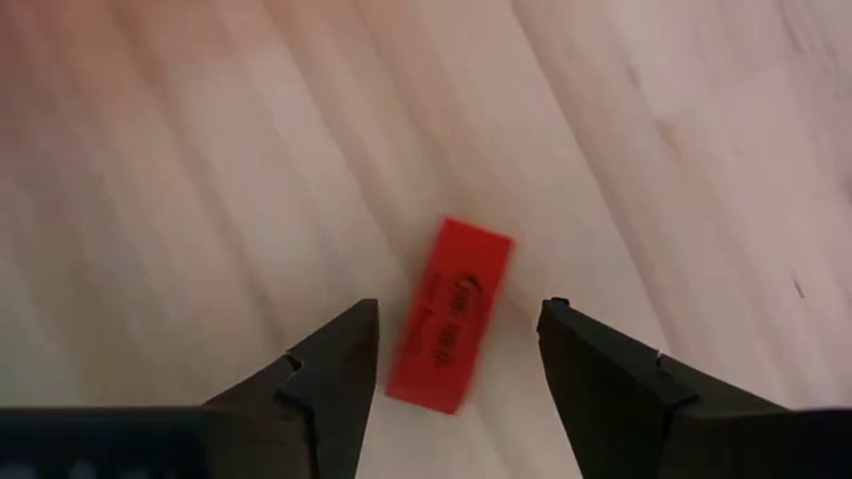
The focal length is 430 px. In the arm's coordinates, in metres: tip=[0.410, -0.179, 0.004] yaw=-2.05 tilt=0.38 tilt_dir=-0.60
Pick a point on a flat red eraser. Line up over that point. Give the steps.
Flat red eraser: at (453, 316)
Going straight down, the gripper lands at: (467, 314)
Error right in the image ≈ -0.004 m
Error up in the image ≈ 0.000 m
Image right, in the arm's axes = (cos(yaw), sin(yaw)) = (cos(-2.05), sin(-2.05)) = (-0.461, -0.887)
Image up, in the arm's axes = (-sin(yaw), cos(yaw)) = (0.887, -0.461)
Move = error right × image right + error up × image up = -0.004 × (-0.461, -0.887) + 0.000 × (0.887, -0.461) = (0.002, 0.004) m
Target = tip + move = (0.410, -0.179) + (0.002, 0.004) = (0.412, -0.175) m
Length of the move = √(0.002² + 0.004²) = 0.004 m
Lined up already (within 0.02 m)? 0.004 < 0.02, so yes
